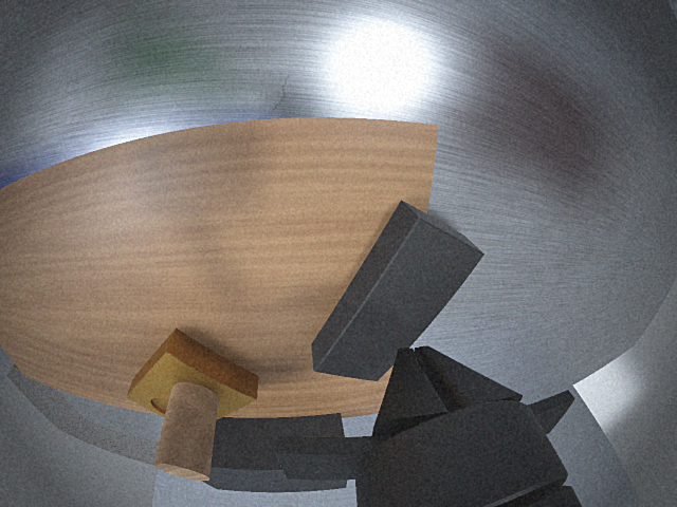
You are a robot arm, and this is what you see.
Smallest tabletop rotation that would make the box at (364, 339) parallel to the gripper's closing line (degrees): 63
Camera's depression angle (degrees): 59
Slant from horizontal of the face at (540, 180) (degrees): 0
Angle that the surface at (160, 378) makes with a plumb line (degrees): 90
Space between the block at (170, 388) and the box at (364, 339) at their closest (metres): 0.052
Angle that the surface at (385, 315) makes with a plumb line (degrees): 90
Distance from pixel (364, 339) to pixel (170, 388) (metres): 0.136
